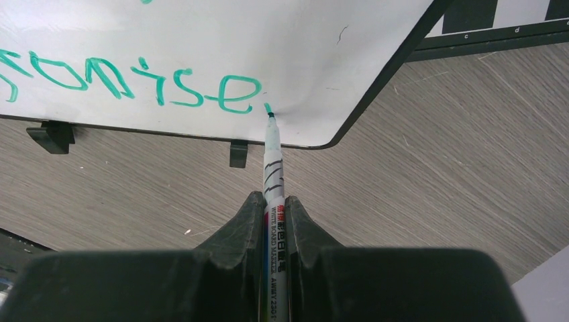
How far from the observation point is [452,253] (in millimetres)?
35

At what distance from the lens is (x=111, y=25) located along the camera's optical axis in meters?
0.111

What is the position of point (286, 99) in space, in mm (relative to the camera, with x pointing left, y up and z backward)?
(-3, 35, -155)

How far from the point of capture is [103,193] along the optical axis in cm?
26.6

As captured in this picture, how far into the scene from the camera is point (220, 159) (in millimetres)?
257

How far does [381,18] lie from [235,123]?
4.49 inches

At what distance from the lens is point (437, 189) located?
279 mm

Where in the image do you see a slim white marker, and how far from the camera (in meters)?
(273,161), 0.144 meters

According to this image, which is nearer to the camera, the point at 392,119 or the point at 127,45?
the point at 127,45

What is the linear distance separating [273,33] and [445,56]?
0.162m

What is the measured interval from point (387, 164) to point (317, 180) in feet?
0.217

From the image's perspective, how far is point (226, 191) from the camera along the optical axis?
27.1cm

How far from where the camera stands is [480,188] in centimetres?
28.1

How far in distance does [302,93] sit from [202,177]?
0.490 ft

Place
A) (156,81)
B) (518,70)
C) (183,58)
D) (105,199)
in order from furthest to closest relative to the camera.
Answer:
(105,199) > (518,70) > (156,81) > (183,58)

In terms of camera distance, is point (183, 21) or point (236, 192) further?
point (236, 192)

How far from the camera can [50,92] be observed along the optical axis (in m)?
0.167

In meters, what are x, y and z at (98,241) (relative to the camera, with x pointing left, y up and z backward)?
(0.184, -0.077, -0.289)
